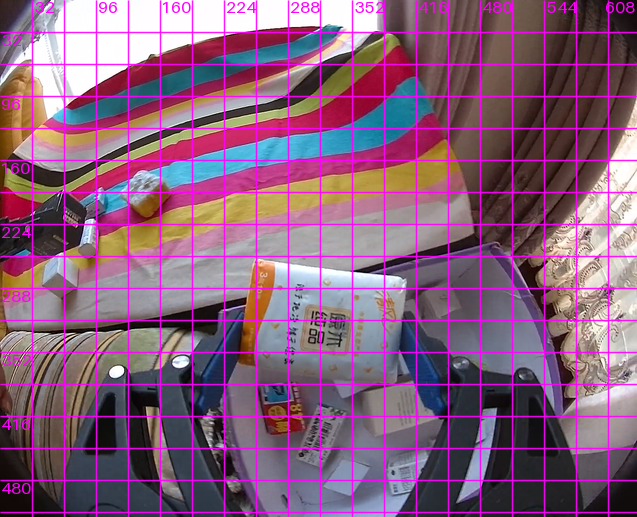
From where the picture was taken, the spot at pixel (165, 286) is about 19.8 centimeters away.
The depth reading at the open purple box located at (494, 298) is 24.3 centimeters.
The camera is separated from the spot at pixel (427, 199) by 26.8 centimeters.
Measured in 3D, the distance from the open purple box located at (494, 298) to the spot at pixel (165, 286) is 36.6 centimeters.
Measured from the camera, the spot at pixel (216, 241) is 22.6 centimeters away.
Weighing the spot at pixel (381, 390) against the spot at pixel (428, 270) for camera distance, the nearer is the spot at pixel (381, 390).
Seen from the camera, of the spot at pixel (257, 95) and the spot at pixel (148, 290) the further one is the spot at pixel (257, 95).
